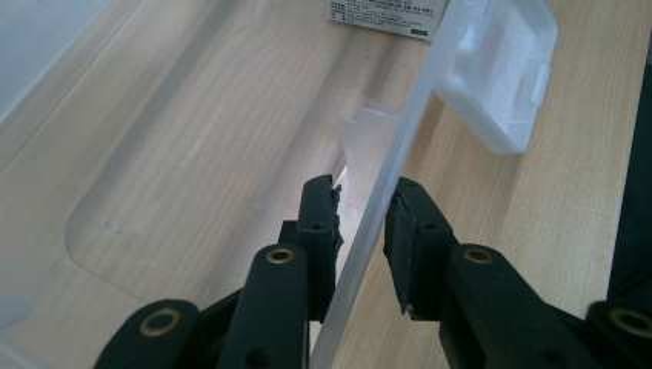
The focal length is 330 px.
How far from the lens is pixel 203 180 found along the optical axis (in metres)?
0.200

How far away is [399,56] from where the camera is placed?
0.705 ft

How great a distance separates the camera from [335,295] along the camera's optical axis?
0.083 meters

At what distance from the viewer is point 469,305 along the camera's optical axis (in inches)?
2.42

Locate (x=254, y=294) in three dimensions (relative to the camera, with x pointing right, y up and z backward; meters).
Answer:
(-0.013, -0.021, -0.062)

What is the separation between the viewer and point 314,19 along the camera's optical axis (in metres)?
0.235

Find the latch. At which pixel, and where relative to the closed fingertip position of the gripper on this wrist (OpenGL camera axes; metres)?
(503,68), offset (0.059, 0.052, -0.017)

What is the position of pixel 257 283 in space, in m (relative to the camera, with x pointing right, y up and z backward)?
(-0.013, -0.019, -0.065)

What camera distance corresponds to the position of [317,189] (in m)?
0.099

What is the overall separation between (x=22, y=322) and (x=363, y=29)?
0.269 meters

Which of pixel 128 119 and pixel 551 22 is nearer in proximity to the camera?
pixel 551 22

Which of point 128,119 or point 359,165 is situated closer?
point 359,165

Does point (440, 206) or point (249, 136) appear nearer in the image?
point (440, 206)

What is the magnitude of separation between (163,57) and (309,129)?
5.08 inches

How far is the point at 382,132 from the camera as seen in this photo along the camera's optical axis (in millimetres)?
193

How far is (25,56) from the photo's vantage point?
24.7 centimetres

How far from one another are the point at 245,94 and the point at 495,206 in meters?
0.165

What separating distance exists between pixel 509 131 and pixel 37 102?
30.5cm
